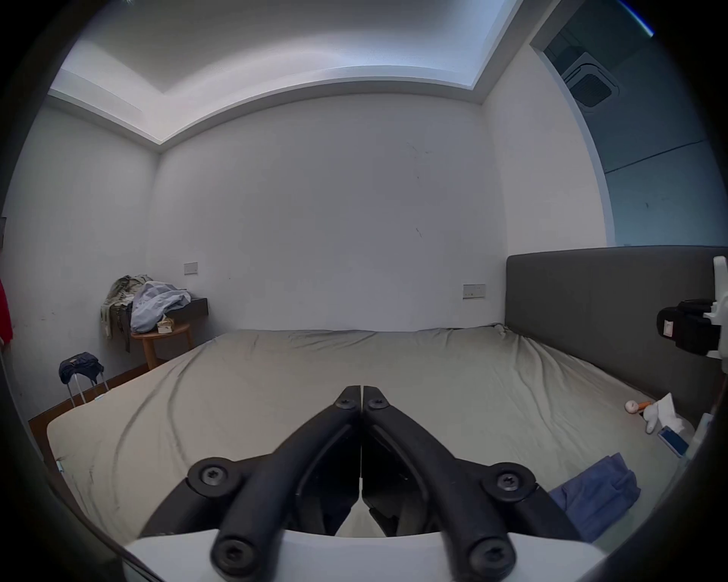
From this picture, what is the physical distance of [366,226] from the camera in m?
1.344

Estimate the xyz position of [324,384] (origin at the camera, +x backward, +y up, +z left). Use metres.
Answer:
(-0.721, -0.332, 0.143)

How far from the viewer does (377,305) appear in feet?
4.552

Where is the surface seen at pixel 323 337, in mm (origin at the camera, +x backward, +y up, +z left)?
(-1277, -272, 249)

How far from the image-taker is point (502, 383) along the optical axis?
2.059 ft

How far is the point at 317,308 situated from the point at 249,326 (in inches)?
21.82

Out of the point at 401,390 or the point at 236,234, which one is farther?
the point at 236,234

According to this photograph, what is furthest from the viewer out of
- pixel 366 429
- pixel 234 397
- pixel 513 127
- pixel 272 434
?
pixel 513 127

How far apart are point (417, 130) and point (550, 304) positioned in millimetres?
1441

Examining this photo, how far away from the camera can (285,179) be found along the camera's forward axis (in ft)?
4.355

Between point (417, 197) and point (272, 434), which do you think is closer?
point (272, 434)

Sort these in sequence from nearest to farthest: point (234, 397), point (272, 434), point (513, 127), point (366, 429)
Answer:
point (366, 429) < point (272, 434) < point (234, 397) < point (513, 127)

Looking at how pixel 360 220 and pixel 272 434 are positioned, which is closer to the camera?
pixel 272 434

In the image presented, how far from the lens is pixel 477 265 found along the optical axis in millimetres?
1340

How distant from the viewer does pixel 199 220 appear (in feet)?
4.483

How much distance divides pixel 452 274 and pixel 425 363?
0.719 m

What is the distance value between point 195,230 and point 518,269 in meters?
2.411

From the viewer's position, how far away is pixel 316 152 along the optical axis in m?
1.303

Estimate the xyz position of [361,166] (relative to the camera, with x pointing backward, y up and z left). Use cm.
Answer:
(-130.6, 85.4, 2.1)

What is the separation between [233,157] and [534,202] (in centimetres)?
218.2

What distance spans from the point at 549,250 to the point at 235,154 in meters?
2.292

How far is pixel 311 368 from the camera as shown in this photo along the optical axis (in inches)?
33.92

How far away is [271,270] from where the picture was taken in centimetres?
138.8
